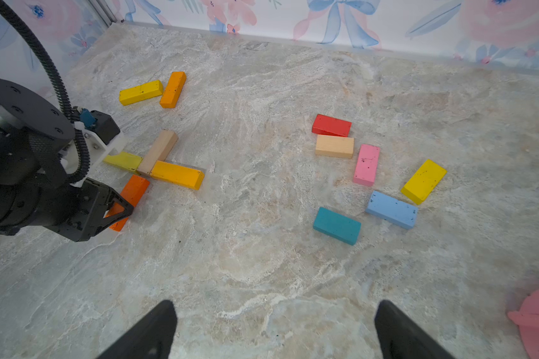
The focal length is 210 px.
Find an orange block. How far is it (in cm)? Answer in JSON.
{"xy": [173, 89], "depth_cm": 44.7}
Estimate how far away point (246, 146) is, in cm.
38.5
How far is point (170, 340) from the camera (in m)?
0.091
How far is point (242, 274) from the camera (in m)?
0.298
